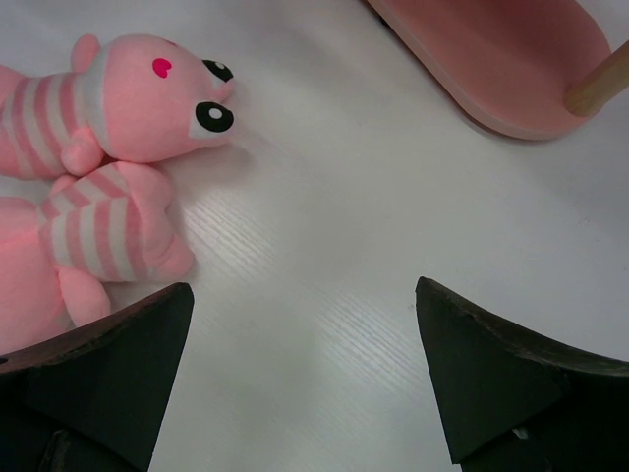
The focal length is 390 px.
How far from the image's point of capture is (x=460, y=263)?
13.71 inches

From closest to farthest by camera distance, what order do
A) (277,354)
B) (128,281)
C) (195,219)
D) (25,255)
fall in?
(25,255), (128,281), (277,354), (195,219)

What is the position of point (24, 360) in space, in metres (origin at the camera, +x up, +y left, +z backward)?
(-0.024, 0.059, -0.077)

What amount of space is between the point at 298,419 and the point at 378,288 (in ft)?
0.408

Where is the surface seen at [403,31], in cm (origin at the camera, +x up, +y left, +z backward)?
(20.3, -8.5, -37.8)

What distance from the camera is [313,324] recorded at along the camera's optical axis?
32.4 centimetres

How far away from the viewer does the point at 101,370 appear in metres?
0.087

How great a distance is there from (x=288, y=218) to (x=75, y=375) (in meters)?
0.271

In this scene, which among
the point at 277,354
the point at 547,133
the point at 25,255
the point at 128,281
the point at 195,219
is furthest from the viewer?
the point at 547,133

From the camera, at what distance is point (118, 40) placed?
0.282m

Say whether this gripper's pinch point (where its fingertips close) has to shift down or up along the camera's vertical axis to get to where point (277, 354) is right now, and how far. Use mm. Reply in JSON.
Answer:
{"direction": "down", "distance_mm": 75}

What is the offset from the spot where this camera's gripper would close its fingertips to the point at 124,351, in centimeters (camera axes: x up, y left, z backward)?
(-0.9, 4.3, 5.2)

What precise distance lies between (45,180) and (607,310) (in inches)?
20.18

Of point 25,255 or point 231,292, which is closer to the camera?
point 25,255

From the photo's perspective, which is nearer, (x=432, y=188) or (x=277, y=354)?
(x=277, y=354)

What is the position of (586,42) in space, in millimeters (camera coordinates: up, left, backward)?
(196, -270, -384)

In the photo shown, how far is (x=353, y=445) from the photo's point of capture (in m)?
0.304

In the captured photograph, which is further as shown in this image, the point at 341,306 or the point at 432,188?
the point at 432,188

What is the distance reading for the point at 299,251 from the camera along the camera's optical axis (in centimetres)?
33.8

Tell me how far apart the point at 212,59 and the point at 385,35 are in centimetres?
17.9

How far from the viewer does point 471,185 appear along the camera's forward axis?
14.49 inches

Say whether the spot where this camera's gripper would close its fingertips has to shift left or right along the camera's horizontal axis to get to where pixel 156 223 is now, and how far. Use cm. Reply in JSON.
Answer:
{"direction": "left", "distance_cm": 10.9}

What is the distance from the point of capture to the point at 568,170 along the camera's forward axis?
15.02 inches

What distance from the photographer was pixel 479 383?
0.302ft

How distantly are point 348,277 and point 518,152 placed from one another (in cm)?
21.3

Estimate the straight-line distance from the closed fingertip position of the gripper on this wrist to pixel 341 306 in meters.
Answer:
0.186

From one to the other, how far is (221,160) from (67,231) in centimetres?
14.2
